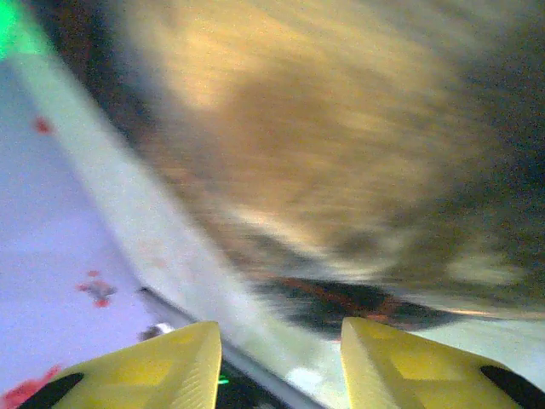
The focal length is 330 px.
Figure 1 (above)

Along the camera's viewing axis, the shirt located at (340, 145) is 10 centimetres out.
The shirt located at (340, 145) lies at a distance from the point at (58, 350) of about 63 centimetres.
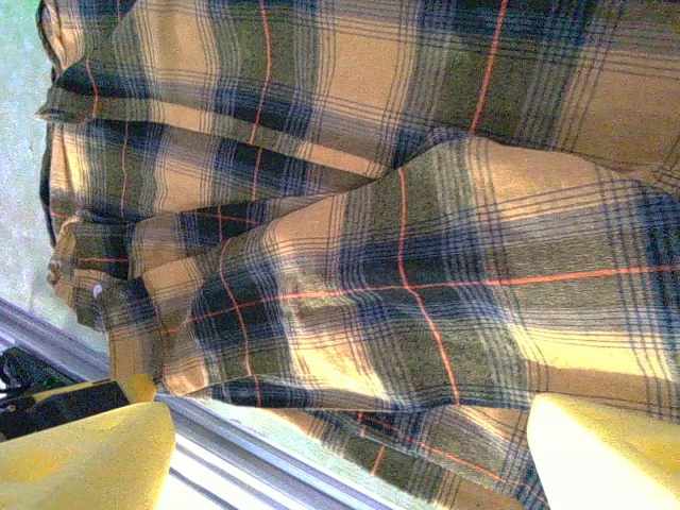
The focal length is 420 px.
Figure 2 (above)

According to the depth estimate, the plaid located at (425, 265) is 19 centimetres from the camera.
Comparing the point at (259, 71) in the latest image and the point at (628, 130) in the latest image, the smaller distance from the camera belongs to the point at (628, 130) in the latest image.
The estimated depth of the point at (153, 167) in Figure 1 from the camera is 23 centimetres.
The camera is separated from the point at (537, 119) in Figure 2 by 19 centimetres.
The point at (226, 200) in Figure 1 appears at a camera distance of 17 centimetres.
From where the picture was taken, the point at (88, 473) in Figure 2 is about 7 centimetres away.
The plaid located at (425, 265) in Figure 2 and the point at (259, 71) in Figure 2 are 16 centimetres apart.
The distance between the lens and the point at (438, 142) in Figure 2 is 20 centimetres.
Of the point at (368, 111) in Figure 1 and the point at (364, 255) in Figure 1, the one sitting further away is the point at (364, 255) in Figure 1.
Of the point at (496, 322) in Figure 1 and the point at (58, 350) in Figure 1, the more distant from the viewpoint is the point at (58, 350) in Figure 1.
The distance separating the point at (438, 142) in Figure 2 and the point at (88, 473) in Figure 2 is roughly 18 centimetres.
